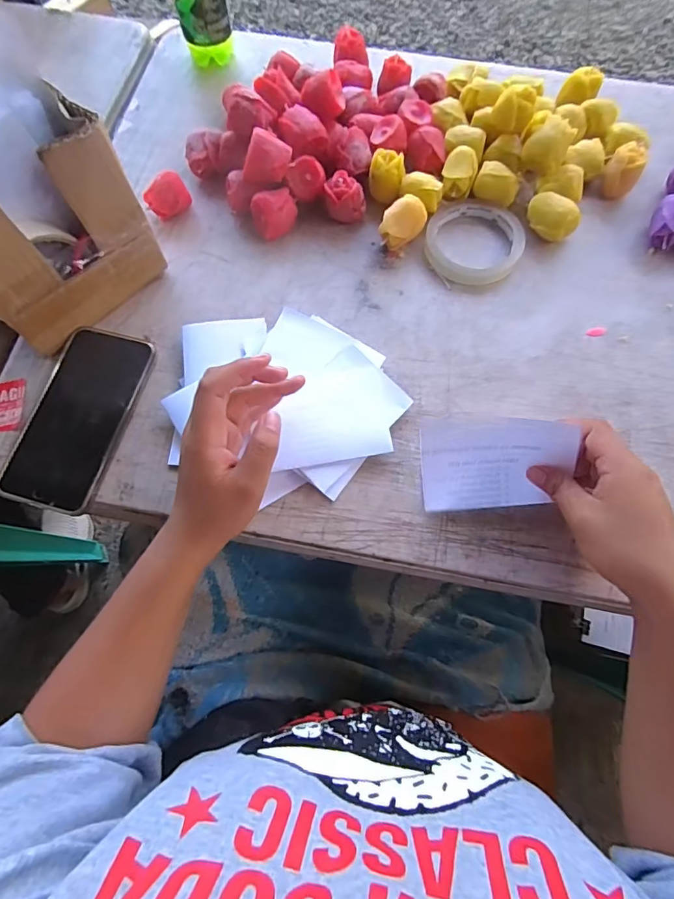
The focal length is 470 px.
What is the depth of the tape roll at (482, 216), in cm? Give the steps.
Edges: (423, 244), (525, 244)
Physical size ≈ 9.8 cm
Apparent size = 525 − 423 = 102 px
Distance = focal length × physical size ÷ apparent size = 470 × 9.8 ÷ 102 = 45.2 cm
